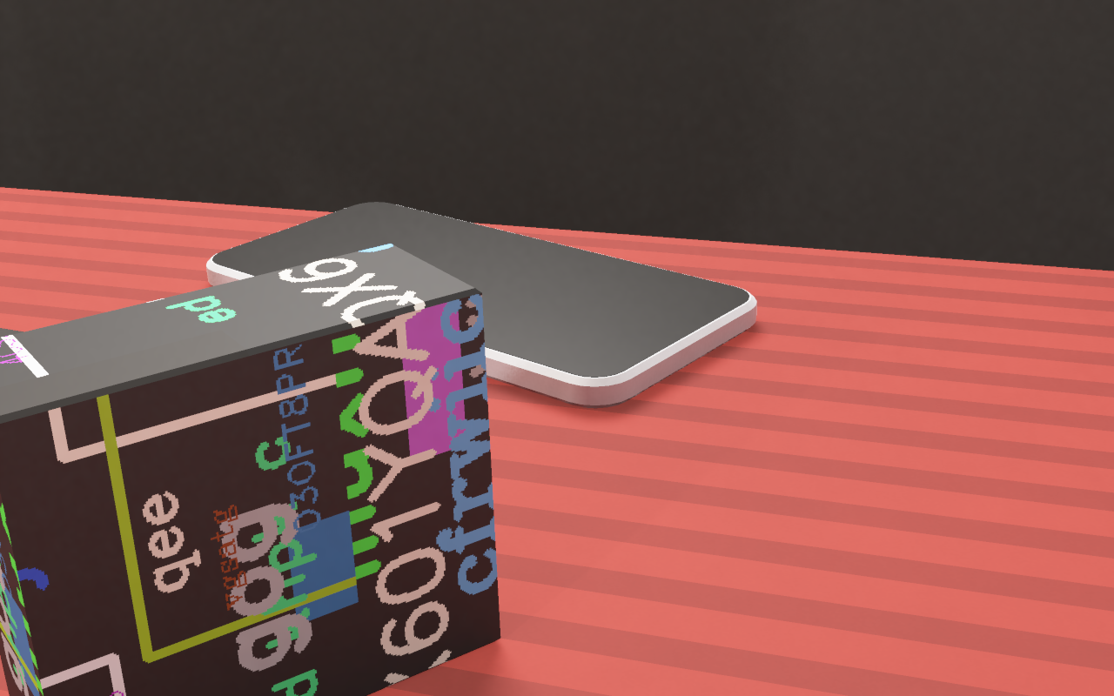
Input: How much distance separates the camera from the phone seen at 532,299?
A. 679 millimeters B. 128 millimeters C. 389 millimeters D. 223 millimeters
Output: C. 389 millimeters
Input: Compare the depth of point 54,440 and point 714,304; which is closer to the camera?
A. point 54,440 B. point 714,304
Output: A. point 54,440
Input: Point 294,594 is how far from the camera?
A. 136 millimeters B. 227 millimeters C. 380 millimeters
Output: B. 227 millimeters
